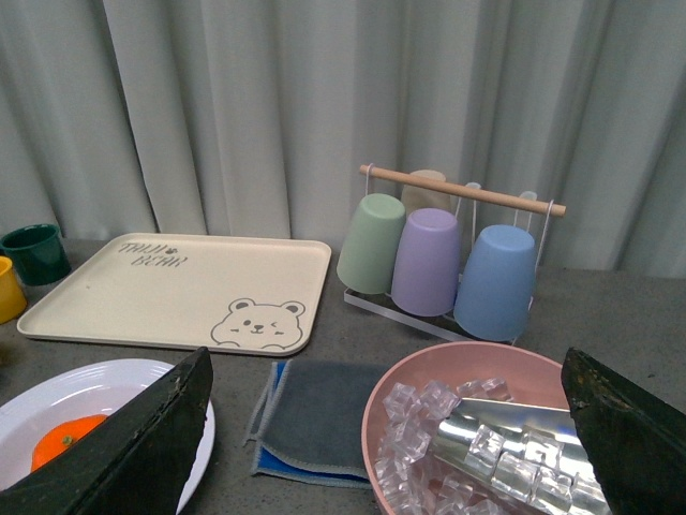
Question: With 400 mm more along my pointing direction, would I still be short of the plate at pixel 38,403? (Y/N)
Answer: N.

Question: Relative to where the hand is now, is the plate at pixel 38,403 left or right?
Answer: Left.

